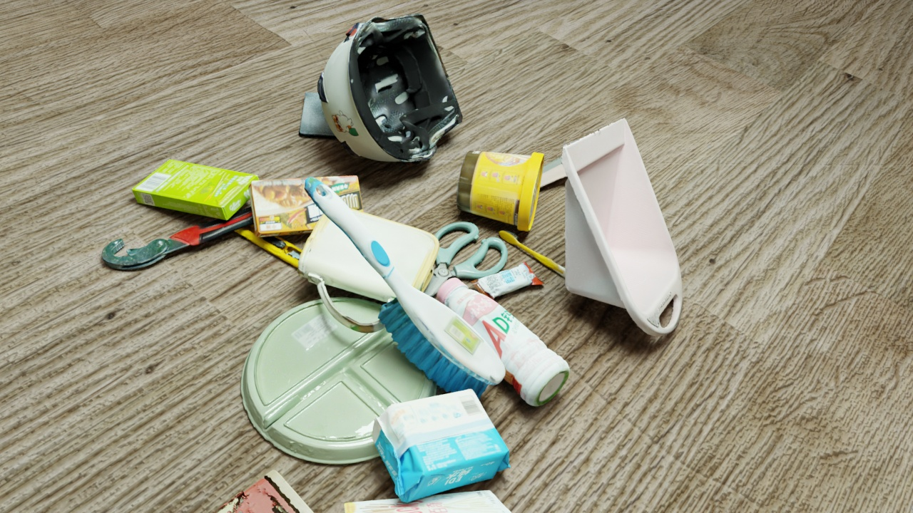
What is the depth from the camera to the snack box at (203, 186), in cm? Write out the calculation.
Opposite edges: (143, 179), (250, 199)
True size across the view ≈ 15.4 cm
Size in pixels = √((250 - 143)² + (199 - 179)²) = 109 px
Focal length ≈ 650 px
Distance = focal length · true size / size in pixels = 650 · 15.4 / 109 = 91.8 cm
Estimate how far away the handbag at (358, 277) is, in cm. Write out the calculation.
Opposite edges: (302, 249), (426, 287)
True size across the view ≈ 16.7 cm
Size in pixels = √((426 - 302)² + (287 - 249)²) = 130 px
Distance = focal length · true size / size in pixels = 650 · 16.7 / 130 = 83.5 cm
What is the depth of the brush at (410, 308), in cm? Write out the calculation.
Opposite edges: (305, 187), (500, 381)
True size across the view ≈ 30.9 cm
Size in pixels = √((500 - 305)² + (381 - 187)²) = 275 px
Distance = focal length · true size / size in pixels = 650 · 30.9 / 275 = 73.0 cm
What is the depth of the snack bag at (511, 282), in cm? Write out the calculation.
Opposite edges: (476, 289), (534, 273)
True size across the view ≈ 8.4 cm
Size in pixels = √((534 - 476)² + (289 - 273)²) = 60 px
Distance = focal length · true size / size in pixels = 650 · 8.4 / 60 = 91.0 cm
